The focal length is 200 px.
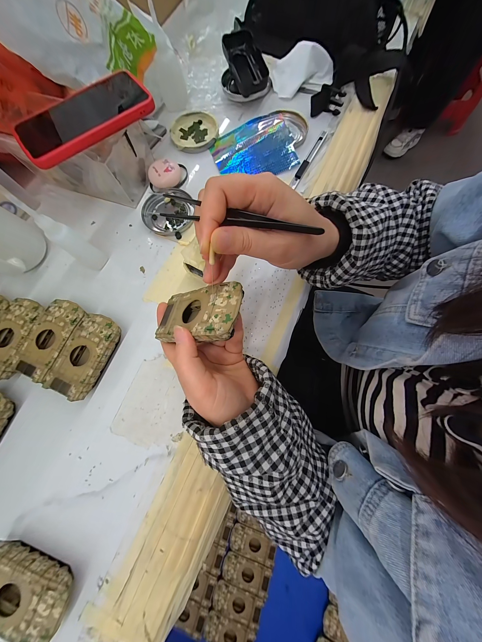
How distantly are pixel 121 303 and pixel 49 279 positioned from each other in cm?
12.0

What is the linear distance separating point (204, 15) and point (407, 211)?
0.68 meters

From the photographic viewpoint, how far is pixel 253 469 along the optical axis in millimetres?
164

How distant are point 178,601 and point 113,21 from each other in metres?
0.68

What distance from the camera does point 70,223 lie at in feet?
1.03

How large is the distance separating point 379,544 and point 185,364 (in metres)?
0.19

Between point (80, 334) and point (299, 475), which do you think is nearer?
point (299, 475)

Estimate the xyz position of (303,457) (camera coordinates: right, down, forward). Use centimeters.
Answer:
(6.5, 14.3, 21.2)

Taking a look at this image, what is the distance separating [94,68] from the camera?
11.49 inches

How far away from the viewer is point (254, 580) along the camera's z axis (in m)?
0.42

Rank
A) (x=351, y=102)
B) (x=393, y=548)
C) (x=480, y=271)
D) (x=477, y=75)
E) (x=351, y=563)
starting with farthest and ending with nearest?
(x=477, y=75) → (x=351, y=102) → (x=351, y=563) → (x=480, y=271) → (x=393, y=548)

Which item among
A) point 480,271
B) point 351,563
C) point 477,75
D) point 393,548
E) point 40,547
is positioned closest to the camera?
point 393,548

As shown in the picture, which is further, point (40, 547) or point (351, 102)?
point (351, 102)

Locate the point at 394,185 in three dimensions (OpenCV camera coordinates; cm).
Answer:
(113.9, -100.8, 150.2)

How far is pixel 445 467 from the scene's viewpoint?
12.9 cm

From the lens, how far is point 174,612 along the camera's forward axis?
0.20 m

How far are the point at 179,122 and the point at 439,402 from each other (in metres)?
0.52

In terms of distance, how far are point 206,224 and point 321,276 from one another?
15.2 cm

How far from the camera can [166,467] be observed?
0.23 meters

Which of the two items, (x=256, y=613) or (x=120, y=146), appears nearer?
(x=120, y=146)

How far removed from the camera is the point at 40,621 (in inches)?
7.23

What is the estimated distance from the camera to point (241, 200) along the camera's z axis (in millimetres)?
140

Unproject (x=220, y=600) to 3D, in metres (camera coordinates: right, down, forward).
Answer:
(-0.040, 0.561, 0.407)
